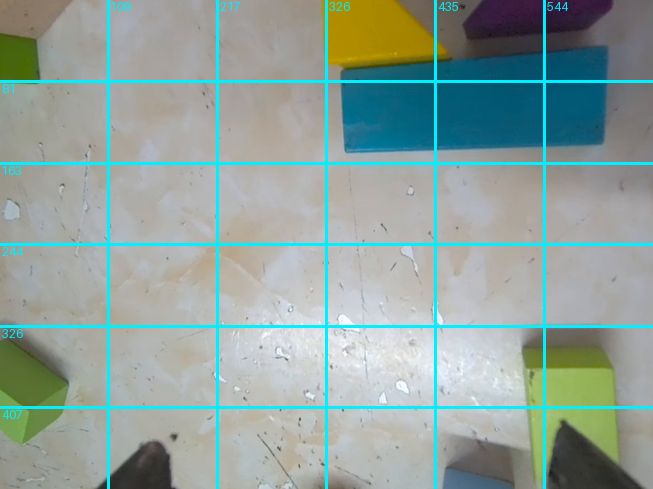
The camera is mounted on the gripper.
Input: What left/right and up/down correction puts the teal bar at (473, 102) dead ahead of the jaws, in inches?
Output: Right: 1.4 inches, then up: 2.1 inches
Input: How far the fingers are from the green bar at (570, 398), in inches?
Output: Around 4.0 inches
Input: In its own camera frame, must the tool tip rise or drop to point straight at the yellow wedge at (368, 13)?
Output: Up
